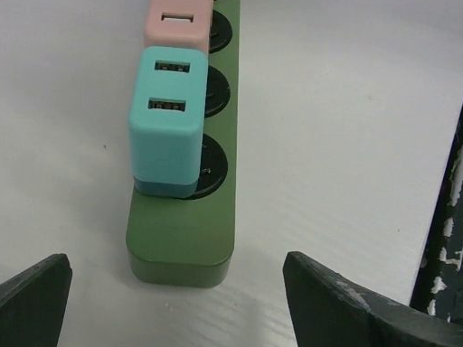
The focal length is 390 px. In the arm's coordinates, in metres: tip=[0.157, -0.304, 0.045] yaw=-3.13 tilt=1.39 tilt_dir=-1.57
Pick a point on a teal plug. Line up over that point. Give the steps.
Teal plug: at (166, 130)
Going straight down, the gripper lands at: (177, 275)
Gap right in the image ≈ -0.004 m
Gap up in the image ≈ 0.030 m
Image right, in the arm's axes = (cos(yaw), sin(yaw)) = (cos(-3.13), sin(-3.13)) = (-1.000, -0.012)
Image up, in the arm's axes = (-sin(yaw), cos(yaw)) = (0.012, -1.000)
Move = gap right · image right + gap up · image up = -0.004 · (-1.000, -0.012) + 0.030 · (0.012, -1.000) = (0.004, -0.030) m
Goal = tip + move = (0.157, -0.304) + (0.004, -0.030) = (0.161, -0.334) m
Length of the move = √(0.004² + (-0.030)²) = 0.030 m
Lined up before the move (within 0.02 m)? 0.030 ≥ 0.02, so no
